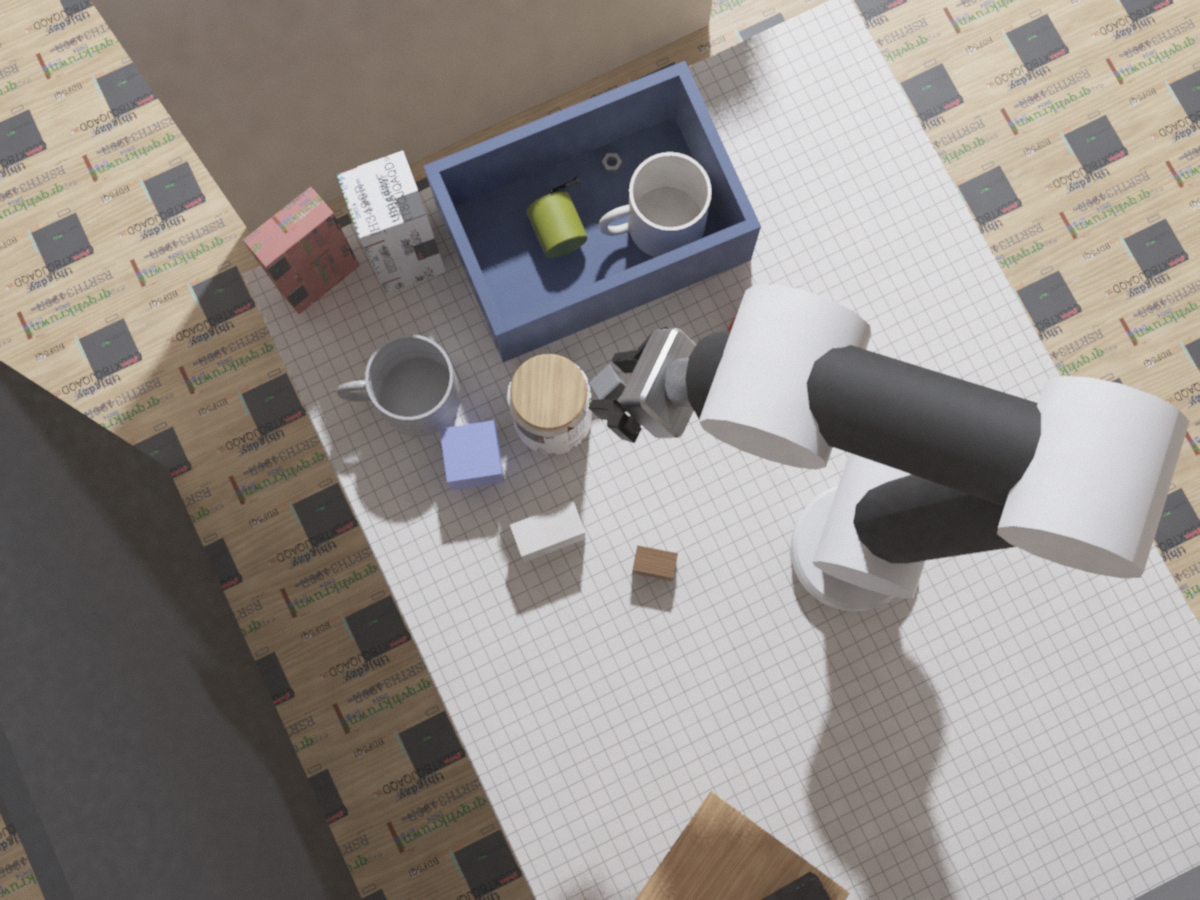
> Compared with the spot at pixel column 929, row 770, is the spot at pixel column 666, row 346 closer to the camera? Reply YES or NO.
YES
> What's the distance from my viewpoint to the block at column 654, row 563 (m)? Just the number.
1.73
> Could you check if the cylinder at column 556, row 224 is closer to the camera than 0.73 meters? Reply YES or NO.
NO
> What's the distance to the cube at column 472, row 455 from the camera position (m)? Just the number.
1.73
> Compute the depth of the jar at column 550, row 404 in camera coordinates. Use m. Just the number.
1.66
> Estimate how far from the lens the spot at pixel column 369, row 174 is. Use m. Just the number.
1.63
